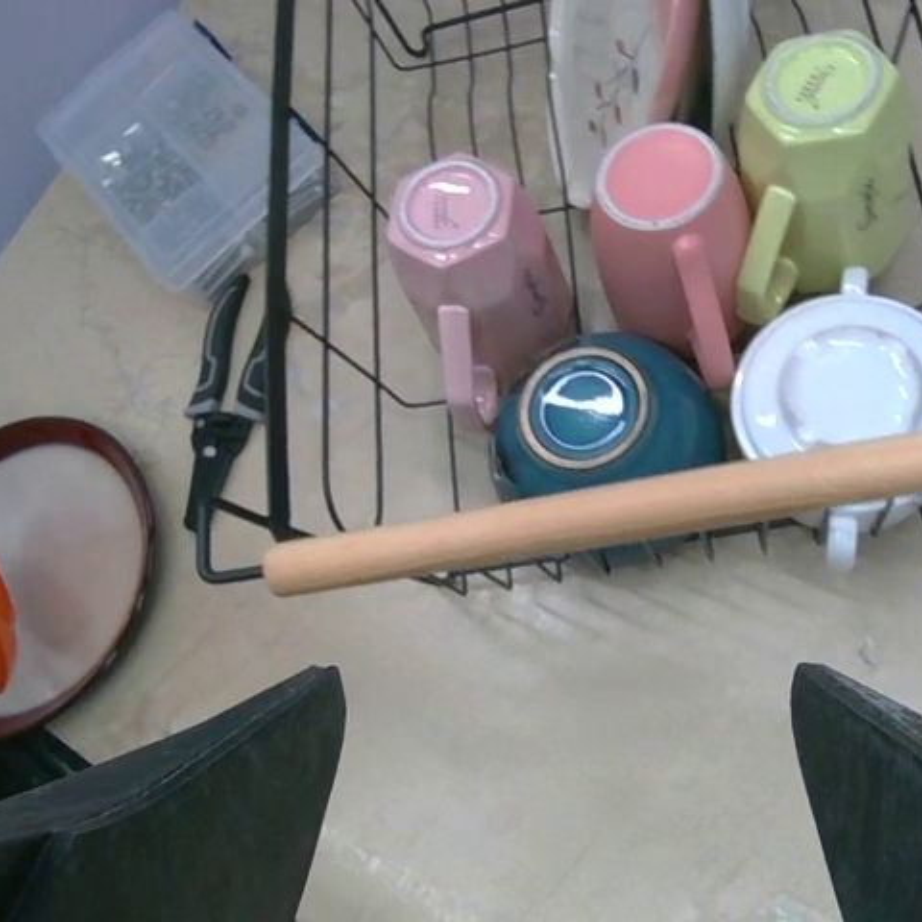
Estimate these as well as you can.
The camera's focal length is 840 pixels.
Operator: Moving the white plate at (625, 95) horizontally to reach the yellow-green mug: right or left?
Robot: Right
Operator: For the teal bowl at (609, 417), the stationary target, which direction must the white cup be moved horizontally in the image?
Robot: Left
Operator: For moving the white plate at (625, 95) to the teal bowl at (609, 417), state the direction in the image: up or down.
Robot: Down
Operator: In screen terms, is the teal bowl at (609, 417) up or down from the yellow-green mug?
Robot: Down
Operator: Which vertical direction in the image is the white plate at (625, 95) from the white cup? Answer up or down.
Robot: Up
